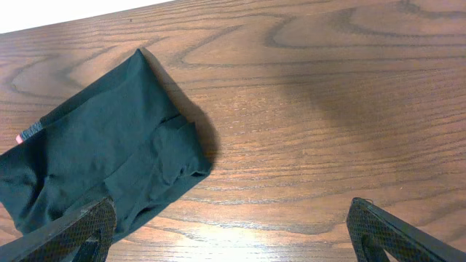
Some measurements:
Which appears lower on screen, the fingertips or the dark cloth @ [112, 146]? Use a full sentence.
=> The fingertips are lower in the image.
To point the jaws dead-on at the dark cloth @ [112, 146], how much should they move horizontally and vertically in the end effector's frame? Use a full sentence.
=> To center the dark cloth @ [112, 146] on the tool axis, the gripper moves 16.2 centimeters left and 8.2 centimeters down.
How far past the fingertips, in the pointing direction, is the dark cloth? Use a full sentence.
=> Along the gripper's pointing direction, the dark cloth lies ahead of the fingertips by 20.8 centimeters.
